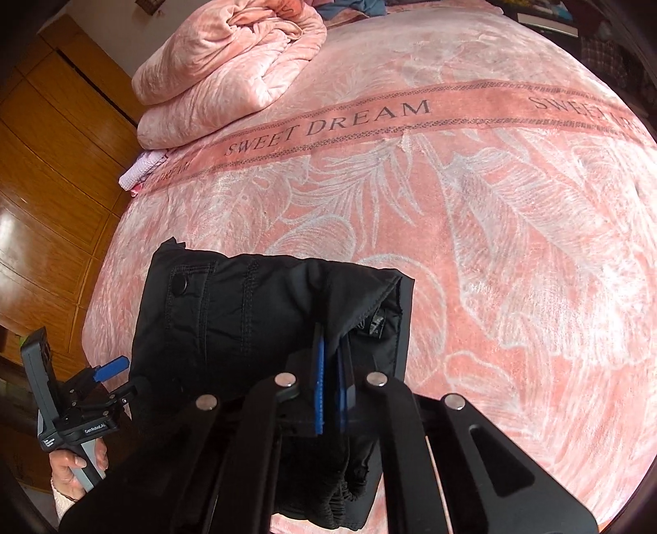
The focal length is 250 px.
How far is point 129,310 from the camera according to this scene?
418mm

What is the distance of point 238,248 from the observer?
32.8 cm

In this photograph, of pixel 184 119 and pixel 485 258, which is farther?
pixel 184 119

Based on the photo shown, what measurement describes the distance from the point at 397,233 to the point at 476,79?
0.346 m

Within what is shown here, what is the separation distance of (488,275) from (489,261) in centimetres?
1.4

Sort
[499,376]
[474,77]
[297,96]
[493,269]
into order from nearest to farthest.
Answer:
1. [499,376]
2. [493,269]
3. [474,77]
4. [297,96]

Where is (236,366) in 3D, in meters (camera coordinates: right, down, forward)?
(-0.067, 0.069, 0.163)

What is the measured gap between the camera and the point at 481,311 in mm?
175

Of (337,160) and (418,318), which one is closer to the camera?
(418,318)

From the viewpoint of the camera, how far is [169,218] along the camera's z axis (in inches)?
19.00

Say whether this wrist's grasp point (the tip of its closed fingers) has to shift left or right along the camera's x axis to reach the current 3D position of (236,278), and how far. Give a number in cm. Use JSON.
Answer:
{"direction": "left", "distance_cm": 7.2}

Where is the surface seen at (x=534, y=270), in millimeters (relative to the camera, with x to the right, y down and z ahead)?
(175, 0, 164)

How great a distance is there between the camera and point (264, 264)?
0.183 meters

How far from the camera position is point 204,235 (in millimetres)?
375

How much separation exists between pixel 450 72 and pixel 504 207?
1.055ft

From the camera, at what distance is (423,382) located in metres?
0.174

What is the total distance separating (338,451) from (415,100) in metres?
0.436

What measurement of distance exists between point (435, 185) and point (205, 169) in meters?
0.484

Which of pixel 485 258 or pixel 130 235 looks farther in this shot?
pixel 130 235

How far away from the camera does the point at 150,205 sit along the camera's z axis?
0.594m

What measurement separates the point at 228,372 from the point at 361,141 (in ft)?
1.032

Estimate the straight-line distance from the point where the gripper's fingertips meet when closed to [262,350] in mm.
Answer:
60

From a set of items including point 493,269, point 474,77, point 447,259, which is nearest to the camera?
point 493,269

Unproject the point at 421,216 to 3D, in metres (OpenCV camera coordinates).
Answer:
(0.090, -0.052, 0.233)

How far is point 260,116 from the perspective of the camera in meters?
0.507

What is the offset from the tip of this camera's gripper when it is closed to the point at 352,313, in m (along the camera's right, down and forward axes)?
(0.012, -0.012, 0.013)

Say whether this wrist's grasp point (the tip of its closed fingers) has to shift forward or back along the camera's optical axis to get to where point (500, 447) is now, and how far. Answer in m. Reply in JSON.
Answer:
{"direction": "back", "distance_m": 0.086}
